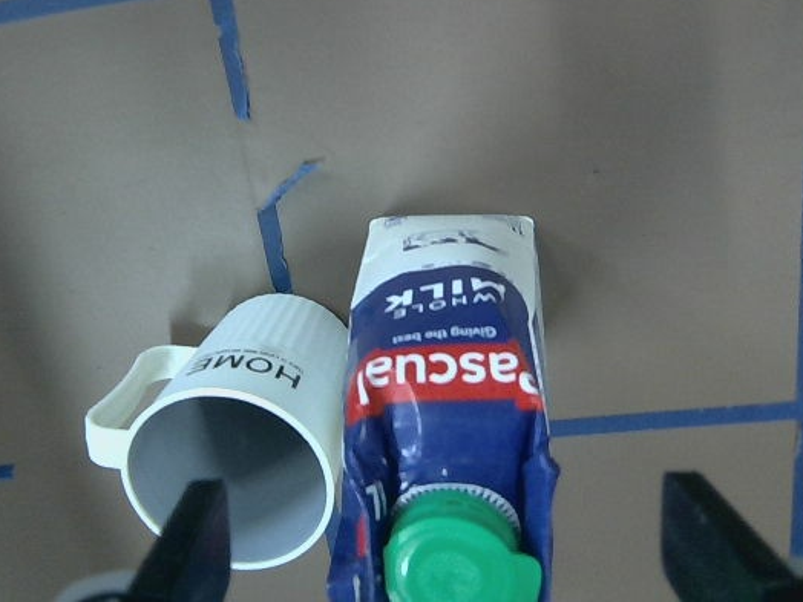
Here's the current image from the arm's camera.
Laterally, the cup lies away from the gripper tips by 68 mm left.
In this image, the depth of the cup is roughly 285 mm.
